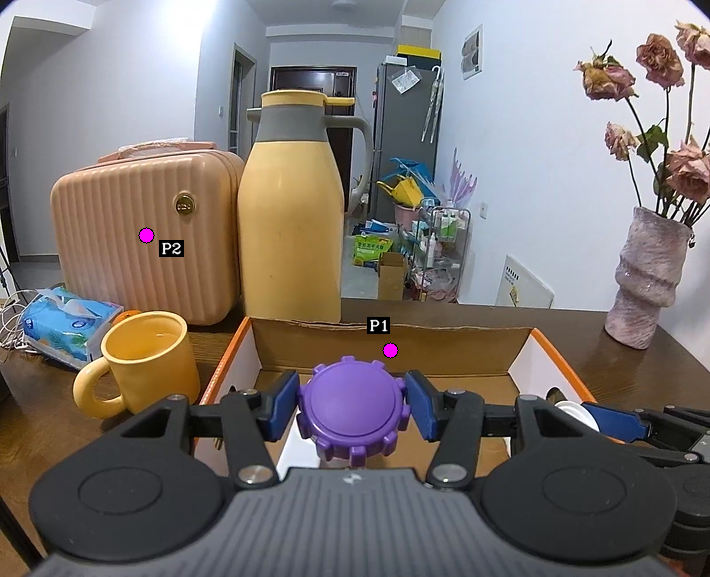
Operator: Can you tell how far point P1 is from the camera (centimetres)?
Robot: 35.8 centimeters
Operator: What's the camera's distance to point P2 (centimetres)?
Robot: 35.8 centimeters
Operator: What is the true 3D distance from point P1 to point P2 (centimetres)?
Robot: 33.4 centimeters
